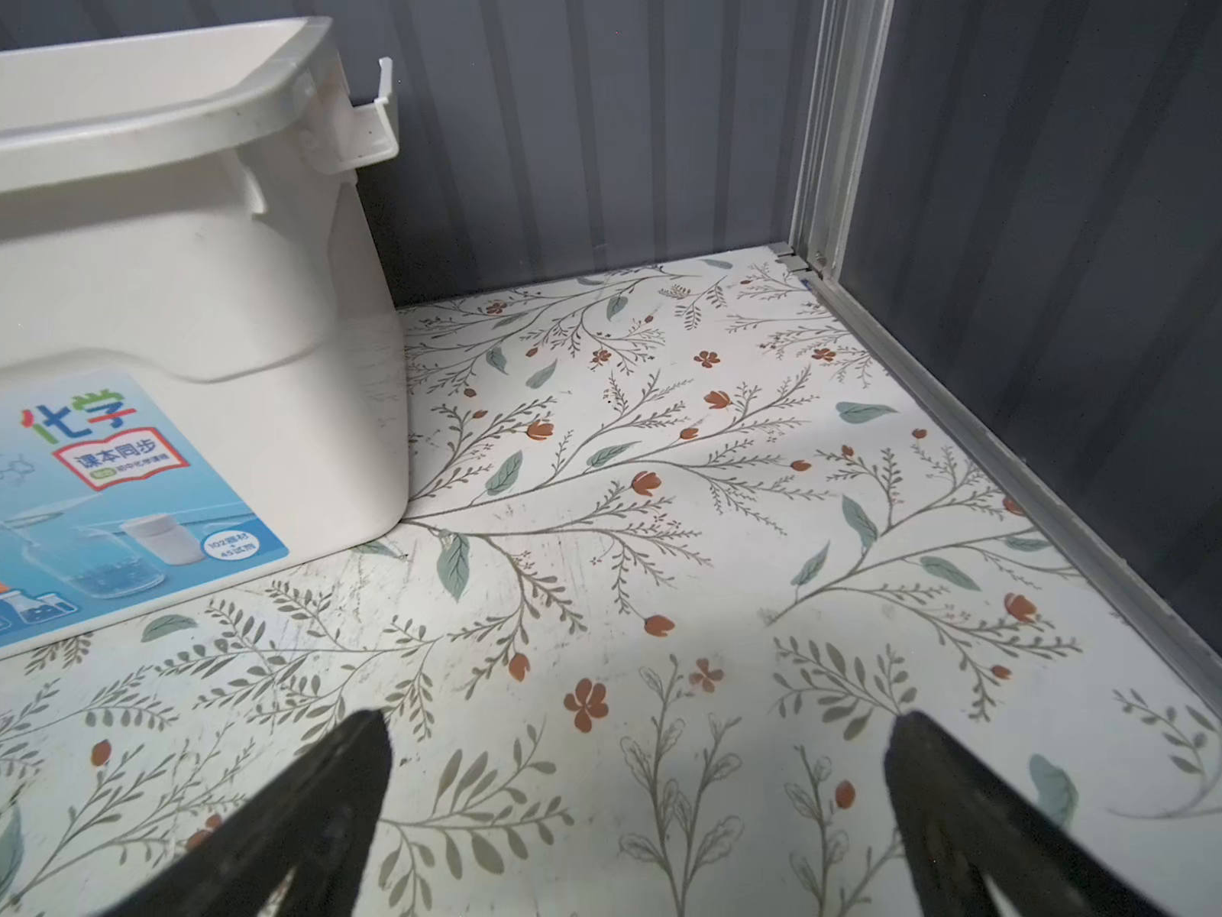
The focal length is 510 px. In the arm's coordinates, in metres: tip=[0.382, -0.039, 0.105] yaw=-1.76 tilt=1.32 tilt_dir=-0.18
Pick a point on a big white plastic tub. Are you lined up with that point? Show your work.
Big white plastic tub: pixel (169, 377)
Going straight down, the gripper lands at: (646, 872)
Offset right in the picture ~ -0.145 m
Offset up in the picture ~ 0.098 m
Picture right, in the arm's axes = (cos(yaw), sin(yaw)) = (cos(-1.76), sin(-1.76)) = (-0.188, -0.982)
Picture up, in the arm's axes = (-sin(yaw), cos(yaw)) = (0.982, -0.188)
Move = offset right * picture right + offset up * picture up = -0.145 * (-0.188, -0.982) + 0.098 * (0.982, -0.188) = (0.123, 0.124) m
Target = tip + move = (0.382, -0.039) + (0.123, 0.124) = (0.505, 0.085) m
Distance to move = sqrt(0.123**2 + 0.124**2) = 0.175 m
Lined up (within 0.02 m)? 0.175 >= 0.02, so no
